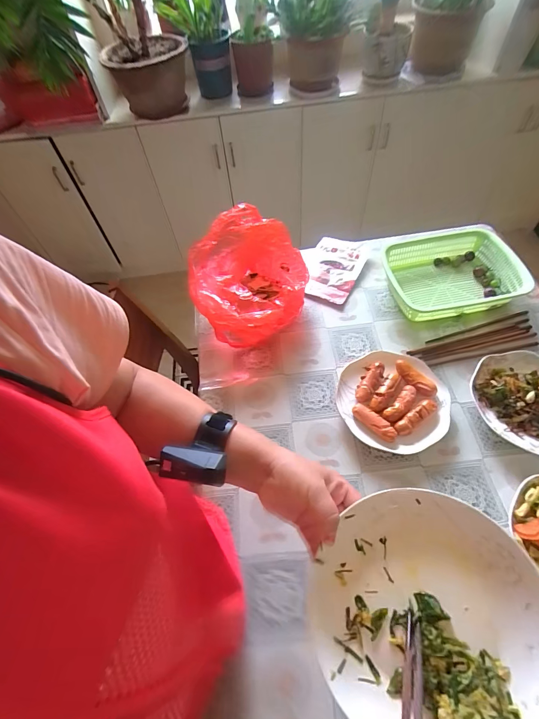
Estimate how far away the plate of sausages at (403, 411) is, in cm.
64.1
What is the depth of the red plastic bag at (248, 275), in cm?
76.0
